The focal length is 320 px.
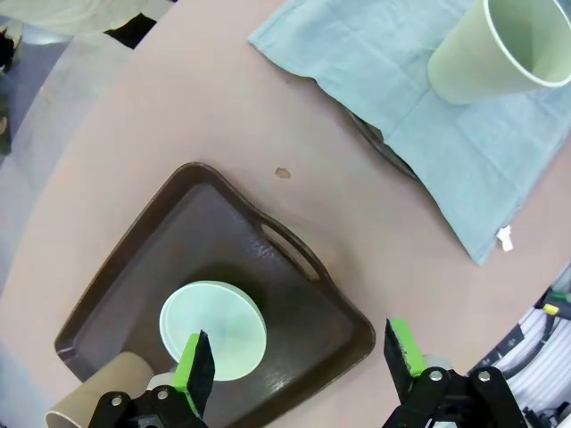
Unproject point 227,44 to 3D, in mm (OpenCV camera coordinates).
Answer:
(-64, -194, 318)

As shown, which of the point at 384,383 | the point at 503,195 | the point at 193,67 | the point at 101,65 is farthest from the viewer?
the point at 101,65

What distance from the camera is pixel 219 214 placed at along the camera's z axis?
13.61 inches

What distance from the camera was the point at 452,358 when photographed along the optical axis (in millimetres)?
355

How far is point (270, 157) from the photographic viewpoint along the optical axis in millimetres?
335

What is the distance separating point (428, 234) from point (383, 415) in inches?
10.14

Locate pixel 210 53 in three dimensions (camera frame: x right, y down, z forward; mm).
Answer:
(-83, -184, 321)

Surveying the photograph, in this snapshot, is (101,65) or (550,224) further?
(101,65)

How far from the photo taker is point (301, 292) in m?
0.351

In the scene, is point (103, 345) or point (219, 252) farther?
point (103, 345)

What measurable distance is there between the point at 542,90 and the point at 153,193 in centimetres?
48.9

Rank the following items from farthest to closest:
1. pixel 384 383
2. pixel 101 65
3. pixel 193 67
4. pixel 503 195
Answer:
pixel 101 65, pixel 384 383, pixel 193 67, pixel 503 195

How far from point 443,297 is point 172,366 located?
0.355 m

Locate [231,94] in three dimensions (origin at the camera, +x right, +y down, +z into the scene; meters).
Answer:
(-0.057, -0.135, 0.327)

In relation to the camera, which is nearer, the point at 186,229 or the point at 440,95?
the point at 440,95

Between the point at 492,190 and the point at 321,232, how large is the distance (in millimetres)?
194

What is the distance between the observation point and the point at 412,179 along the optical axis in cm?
32.6

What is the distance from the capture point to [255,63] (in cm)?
32.0

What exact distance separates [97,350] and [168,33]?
44.3 centimetres

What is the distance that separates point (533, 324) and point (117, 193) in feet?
2.441

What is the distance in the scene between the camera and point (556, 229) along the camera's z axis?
316 millimetres

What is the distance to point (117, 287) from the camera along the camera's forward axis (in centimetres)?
37.4

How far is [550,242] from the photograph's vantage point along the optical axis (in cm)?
31.9
